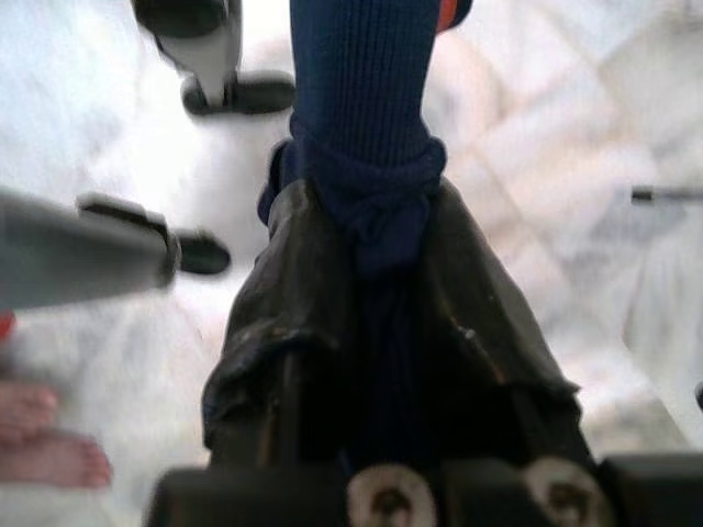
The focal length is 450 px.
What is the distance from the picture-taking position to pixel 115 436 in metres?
0.757

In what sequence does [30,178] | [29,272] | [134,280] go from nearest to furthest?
[29,272]
[134,280]
[30,178]

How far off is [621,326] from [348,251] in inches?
35.98

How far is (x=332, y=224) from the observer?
0.222ft

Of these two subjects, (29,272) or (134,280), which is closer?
(29,272)

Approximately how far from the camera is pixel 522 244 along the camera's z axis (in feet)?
2.622

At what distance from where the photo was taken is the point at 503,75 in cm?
78.4

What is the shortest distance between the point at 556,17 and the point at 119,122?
0.788 m

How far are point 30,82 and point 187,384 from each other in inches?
22.46

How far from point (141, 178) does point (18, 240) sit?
0.552m

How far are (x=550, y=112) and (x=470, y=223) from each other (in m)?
0.839

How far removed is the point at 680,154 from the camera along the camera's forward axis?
2.673 ft

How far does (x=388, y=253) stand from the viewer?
0.215 ft

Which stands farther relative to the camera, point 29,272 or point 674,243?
point 674,243

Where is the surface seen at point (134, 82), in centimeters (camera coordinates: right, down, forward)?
(-37.0, -29.3, 74.3)

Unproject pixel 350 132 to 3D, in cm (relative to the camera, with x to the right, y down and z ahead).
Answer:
(0.0, -1.8, 6.6)

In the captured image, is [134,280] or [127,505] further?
[127,505]

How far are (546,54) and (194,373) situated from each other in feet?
2.747

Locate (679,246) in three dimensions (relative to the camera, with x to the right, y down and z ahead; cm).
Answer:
(61.1, -1.8, 82.2)

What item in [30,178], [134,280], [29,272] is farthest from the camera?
[30,178]

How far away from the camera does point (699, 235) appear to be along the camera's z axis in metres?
0.824

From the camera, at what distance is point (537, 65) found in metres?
0.788

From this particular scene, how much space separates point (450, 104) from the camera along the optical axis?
78.3 cm
